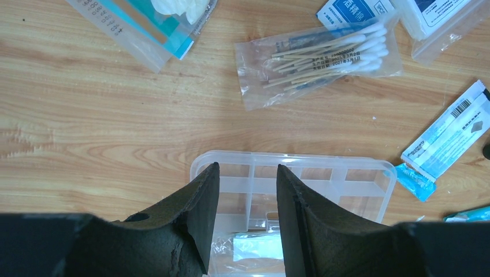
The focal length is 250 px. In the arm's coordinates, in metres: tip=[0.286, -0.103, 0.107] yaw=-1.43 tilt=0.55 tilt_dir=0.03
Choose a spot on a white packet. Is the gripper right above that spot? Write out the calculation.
White packet: pixel (258, 64)
Where the gripper would land: (240, 124)
Error right in the image ≈ 0.015 m
Error up in the image ≈ 0.055 m
Image right, in the arm's axes = (cos(yaw), sin(yaw)) = (cos(-1.43), sin(-1.43)) = (0.140, -0.990)
Image up, in the arm's axes = (-sin(yaw), cos(yaw)) = (0.990, 0.140)
Move = error right · image right + error up · image up = 0.015 · (0.140, -0.990) + 0.055 · (0.990, 0.140) = (0.057, -0.007) m
New position = tip + move = (0.286, -0.103) + (0.057, -0.007) = (0.343, -0.110) m
Distance to move = √(0.057² + (-0.007)²) = 0.057 m
Lined up (within 0.02 m)? 0.057 ≥ 0.02, so no
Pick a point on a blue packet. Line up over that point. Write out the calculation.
Blue packet: pixel (412, 180)
Where the gripper would land: (240, 124)
Error right in the image ≈ 0.193 m
Error up in the image ≈ -0.064 m
Image right, in the arm's axes = (cos(yaw), sin(yaw)) = (cos(-1.43), sin(-1.43)) = (0.140, -0.990)
Image up, in the arm's axes = (-sin(yaw), cos(yaw)) = (0.990, 0.140)
Move = error right · image right + error up · image up = 0.193 · (0.140, -0.990) + (-0.064) · (0.990, 0.140) = (-0.036, -0.200) m
New position = tip + move = (0.286, -0.103) + (-0.036, -0.200) = (0.250, -0.303) m
Distance to move = √((-0.036)² + (-0.200)²) = 0.203 m
Lined up to begin with (within 0.02 m)? 0.203 ≥ 0.02, so no
